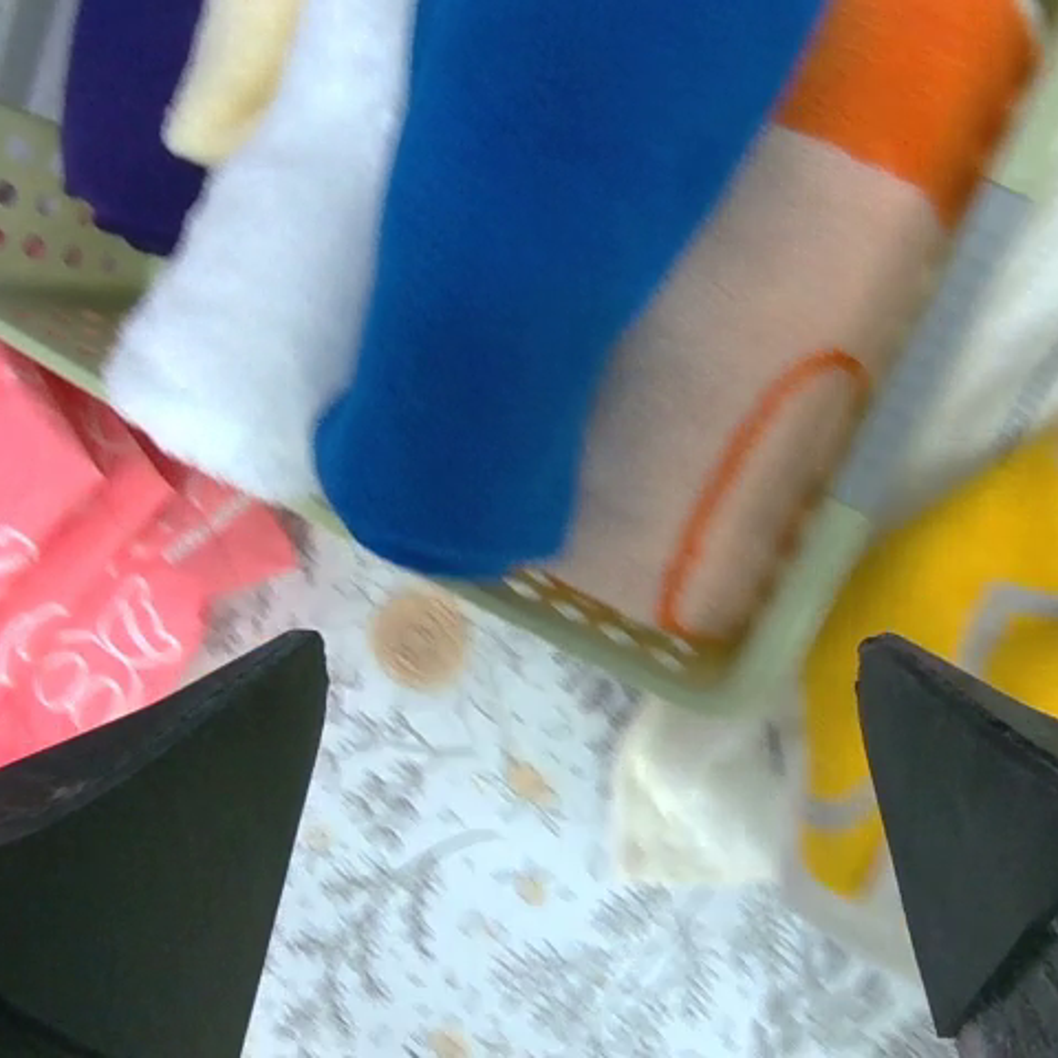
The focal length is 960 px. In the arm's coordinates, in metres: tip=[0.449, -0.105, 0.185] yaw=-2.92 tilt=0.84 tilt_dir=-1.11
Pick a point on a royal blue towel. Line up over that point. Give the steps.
Royal blue towel: at (589, 104)
Going straight down, the gripper lands at: (696, 577)
Error right in the picture ≈ -0.014 m
Error up in the picture ≈ 0.103 m
Picture right, in the arm's axes = (cos(yaw), sin(yaw)) = (cos(-2.92), sin(-2.92)) = (-0.976, -0.220)
Picture up, in the arm's axes = (-sin(yaw), cos(yaw)) = (0.220, -0.976)
Move = error right * picture right + error up * picture up = -0.014 * (-0.976, -0.220) + 0.103 * (0.220, -0.976) = (0.036, -0.097) m
Target = tip + move = (0.449, -0.105) + (0.036, -0.097) = (0.485, -0.202) m
Length of the move = sqrt(0.036^2 + (-0.097)^2) = 0.103 m
Lined up to begin with (within 0.02 m)? 0.103 >= 0.02, so no
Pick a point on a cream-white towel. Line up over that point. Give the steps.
Cream-white towel: at (239, 342)
Going straight down, the gripper lands at: (696, 577)
Error right in the picture ≈ -0.120 m
Error up in the picture ≈ 0.063 m
Picture right, in the arm's axes = (cos(yaw), sin(yaw)) = (cos(-2.92), sin(-2.92)) = (-0.976, -0.220)
Picture up, in the arm's axes = (-sin(yaw), cos(yaw)) = (0.220, -0.976)
Move = error right * picture right + error up * picture up = -0.120 * (-0.976, -0.220) + 0.063 * (0.220, -0.976) = (0.131, -0.035) m
Target = tip + move = (0.449, -0.105) + (0.131, -0.035) = (0.580, -0.140) m
Length of the move = sqrt(0.131^2 + (-0.035)^2) = 0.136 m
Lined up to begin with (within 0.02 m)? 0.136 >= 0.02, so no
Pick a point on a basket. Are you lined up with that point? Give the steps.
Basket: at (38, 276)
Going straight down, the gripper lands at: (696, 577)
Error right in the picture ≈ -0.223 m
Error up in the picture ≈ 0.093 m
Picture right, in the arm's axes = (cos(yaw), sin(yaw)) = (cos(-2.92), sin(-2.92)) = (-0.976, -0.220)
Picture up, in the arm's axes = (-sin(yaw), cos(yaw)) = (0.220, -0.976)
Move = error right * picture right + error up * picture up = -0.223 * (-0.976, -0.220) + 0.093 * (0.220, -0.976) = (0.238, -0.042) m
Target = tip + move = (0.449, -0.105) + (0.238, -0.042) = (0.687, -0.147) m
Length of the move = sqrt(0.238^2 + (-0.042)^2) = 0.242 m
Lined up (within 0.02 m)? 0.242 >= 0.02, so no
